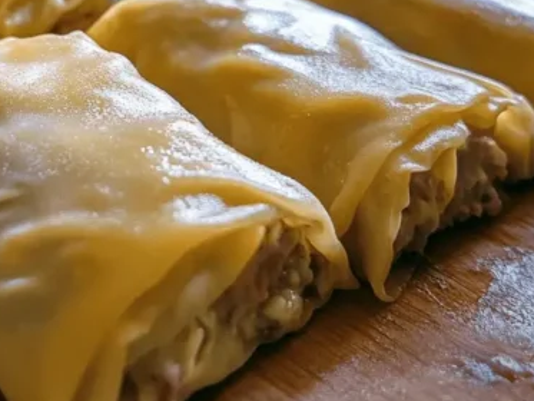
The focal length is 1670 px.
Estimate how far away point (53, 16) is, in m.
0.370
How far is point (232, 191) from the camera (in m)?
0.278
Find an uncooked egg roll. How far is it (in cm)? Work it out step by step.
Pixel: (329, 106)
Opposite edges: (123, 0), (497, 198)
Size in pixels = sqrt((497 - 123)^2 + (198 - 0)^2) = 423 px
True size ≈ 8.0 cm
Distance = focal length * true size / size in pixels = 1670 * 8.0 / 423 = 31.6 cm
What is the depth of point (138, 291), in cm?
26.3
